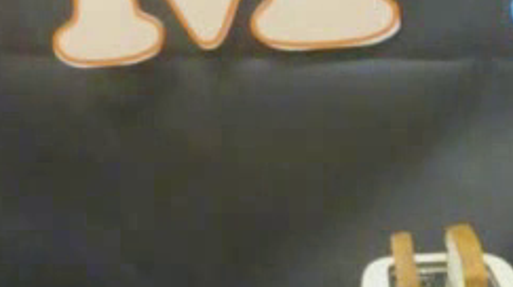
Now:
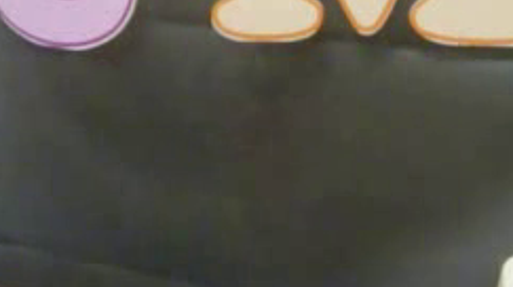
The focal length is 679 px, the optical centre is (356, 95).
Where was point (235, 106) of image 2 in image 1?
[94, 132]
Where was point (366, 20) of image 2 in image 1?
[207, 33]
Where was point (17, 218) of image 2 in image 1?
out of view
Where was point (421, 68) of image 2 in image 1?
[272, 76]
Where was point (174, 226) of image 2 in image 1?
[51, 260]
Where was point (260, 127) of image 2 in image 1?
[118, 152]
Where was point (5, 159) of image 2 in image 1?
out of view
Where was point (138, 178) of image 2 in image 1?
[9, 214]
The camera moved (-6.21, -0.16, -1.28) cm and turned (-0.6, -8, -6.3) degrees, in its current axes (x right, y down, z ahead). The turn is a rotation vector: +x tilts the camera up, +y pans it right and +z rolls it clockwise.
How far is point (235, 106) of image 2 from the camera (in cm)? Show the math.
In image 1: (94, 132)
Lens distortion: too large to triangulate
Depth by eye: about 78.9 cm
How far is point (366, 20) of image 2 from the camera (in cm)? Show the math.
In image 1: (207, 33)
Lens distortion: too large to triangulate
Depth by eye: about 75.0 cm
